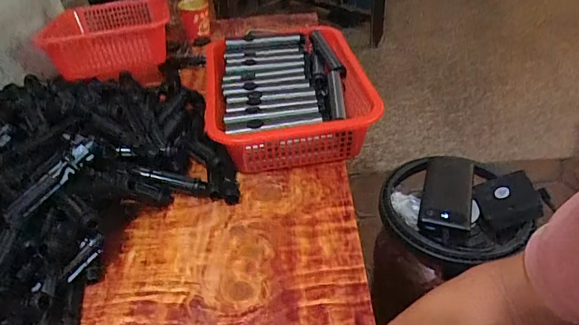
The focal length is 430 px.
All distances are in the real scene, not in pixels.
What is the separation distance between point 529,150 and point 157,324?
1580 millimetres

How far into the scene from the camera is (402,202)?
672mm

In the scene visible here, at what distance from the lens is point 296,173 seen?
638 mm

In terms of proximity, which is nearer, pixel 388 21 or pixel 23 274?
pixel 23 274

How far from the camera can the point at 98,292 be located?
50.4 centimetres

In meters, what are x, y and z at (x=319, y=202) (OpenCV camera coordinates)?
(0.042, 0.055, 0.593)

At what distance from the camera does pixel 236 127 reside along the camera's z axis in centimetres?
59.5

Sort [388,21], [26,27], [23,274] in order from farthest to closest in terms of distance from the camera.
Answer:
1. [388,21]
2. [26,27]
3. [23,274]

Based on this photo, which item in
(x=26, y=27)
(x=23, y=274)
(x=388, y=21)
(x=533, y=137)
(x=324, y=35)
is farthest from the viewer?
(x=388, y=21)

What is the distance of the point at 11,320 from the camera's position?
459 millimetres

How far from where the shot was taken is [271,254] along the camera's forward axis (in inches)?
20.95

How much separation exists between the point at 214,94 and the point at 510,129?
4.742ft

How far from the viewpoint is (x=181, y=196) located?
611mm

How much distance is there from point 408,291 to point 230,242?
316 millimetres

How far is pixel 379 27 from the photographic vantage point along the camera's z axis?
2686 mm

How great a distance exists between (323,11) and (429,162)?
1487 millimetres

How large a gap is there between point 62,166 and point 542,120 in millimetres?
1800

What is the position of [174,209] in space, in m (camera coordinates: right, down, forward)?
(-0.162, 0.066, 0.601)

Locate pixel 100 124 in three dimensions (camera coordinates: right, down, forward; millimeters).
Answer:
(-273, -55, 617)

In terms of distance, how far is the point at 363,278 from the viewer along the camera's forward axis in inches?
19.58

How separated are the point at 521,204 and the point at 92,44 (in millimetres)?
756

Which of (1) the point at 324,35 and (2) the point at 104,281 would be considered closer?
(2) the point at 104,281

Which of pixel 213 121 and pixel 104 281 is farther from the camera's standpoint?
pixel 213 121
